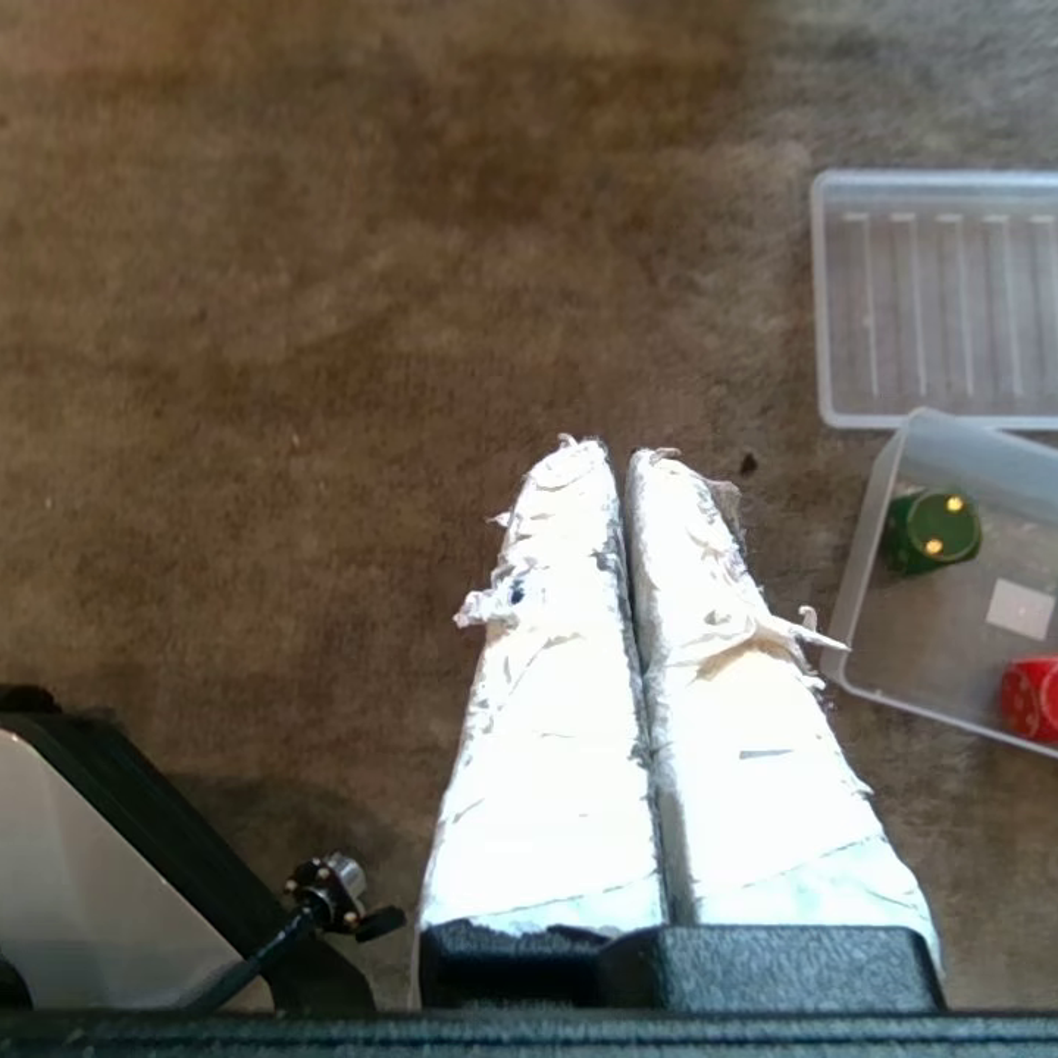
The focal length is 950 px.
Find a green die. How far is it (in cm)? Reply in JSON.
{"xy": [933, 526], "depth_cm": 57.7}
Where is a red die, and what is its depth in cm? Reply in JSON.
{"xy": [1057, 688], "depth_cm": 57.0}
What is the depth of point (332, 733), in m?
0.619
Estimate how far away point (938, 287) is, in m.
0.651
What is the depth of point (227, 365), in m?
0.653
